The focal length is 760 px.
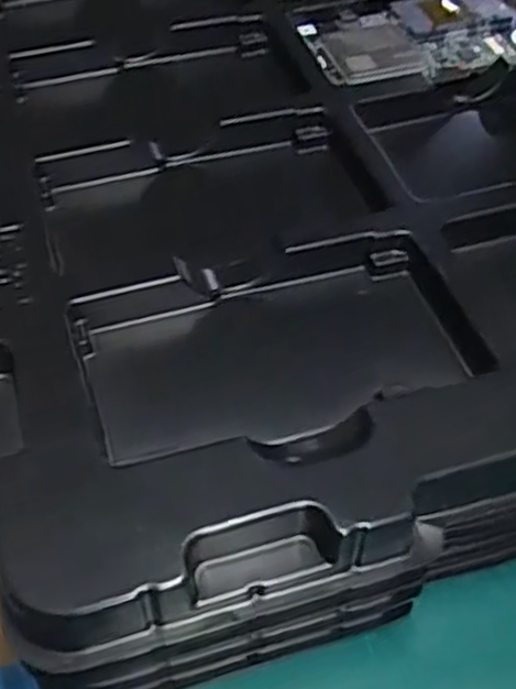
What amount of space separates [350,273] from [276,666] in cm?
14.6

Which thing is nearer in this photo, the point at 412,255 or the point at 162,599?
the point at 162,599

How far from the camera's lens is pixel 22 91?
1.206 feet

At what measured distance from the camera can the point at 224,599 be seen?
8.38 inches

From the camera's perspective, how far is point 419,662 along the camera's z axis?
0.822 feet

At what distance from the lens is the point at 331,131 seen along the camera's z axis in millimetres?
350

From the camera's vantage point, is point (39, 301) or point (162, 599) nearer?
point (162, 599)

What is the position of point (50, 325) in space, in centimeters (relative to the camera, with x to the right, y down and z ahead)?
(-7.0, -0.6, 25.8)

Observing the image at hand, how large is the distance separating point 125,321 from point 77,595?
111 millimetres

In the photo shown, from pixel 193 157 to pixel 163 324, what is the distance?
95mm

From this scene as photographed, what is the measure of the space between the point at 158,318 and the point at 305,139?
0.121m

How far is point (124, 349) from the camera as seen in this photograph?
280mm

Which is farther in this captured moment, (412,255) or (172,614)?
(412,255)

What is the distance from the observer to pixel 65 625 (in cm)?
19.5

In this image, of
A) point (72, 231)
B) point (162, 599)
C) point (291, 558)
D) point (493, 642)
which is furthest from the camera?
point (72, 231)

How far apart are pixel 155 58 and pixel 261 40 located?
0.055 m

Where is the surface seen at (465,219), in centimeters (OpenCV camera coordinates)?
(8.1, -4.8, 30.2)

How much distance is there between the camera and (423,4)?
1.363 ft

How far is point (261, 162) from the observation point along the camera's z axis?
0.351 m

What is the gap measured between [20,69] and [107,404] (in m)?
0.187

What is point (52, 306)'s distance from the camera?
265 millimetres

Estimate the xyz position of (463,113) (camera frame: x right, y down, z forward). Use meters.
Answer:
(0.098, -0.109, 0.371)

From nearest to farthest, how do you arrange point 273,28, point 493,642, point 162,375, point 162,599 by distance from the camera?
point 162,599, point 493,642, point 162,375, point 273,28
